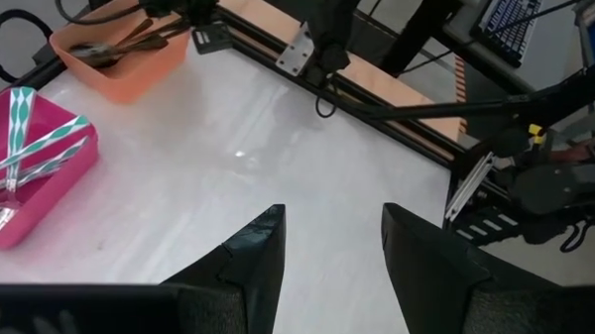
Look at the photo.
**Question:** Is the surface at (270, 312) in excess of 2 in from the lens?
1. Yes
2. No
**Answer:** 1.

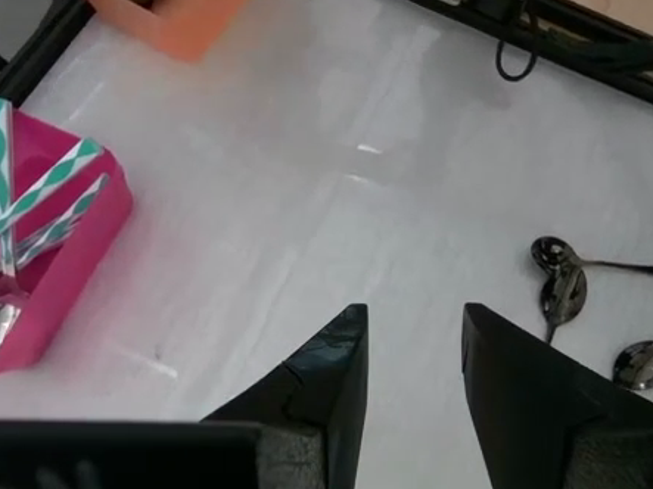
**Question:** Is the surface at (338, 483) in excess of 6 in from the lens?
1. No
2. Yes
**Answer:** 1.

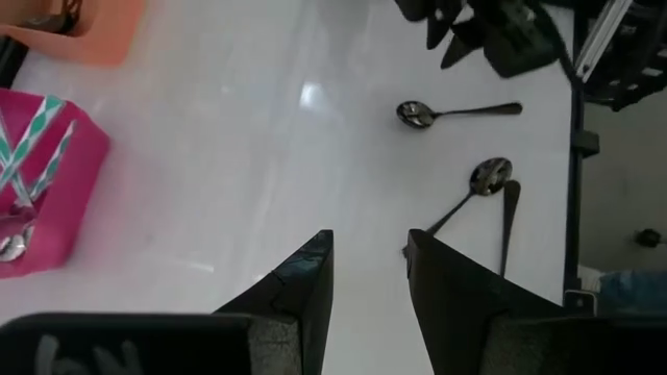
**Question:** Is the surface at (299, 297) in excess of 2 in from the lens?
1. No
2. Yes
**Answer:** 2.

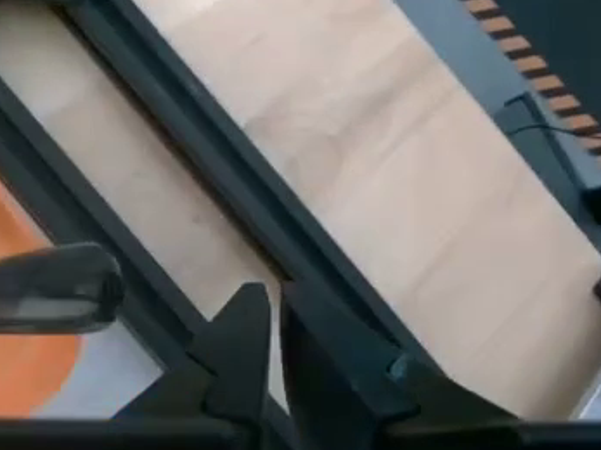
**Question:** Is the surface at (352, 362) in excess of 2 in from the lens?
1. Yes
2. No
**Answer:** 1.

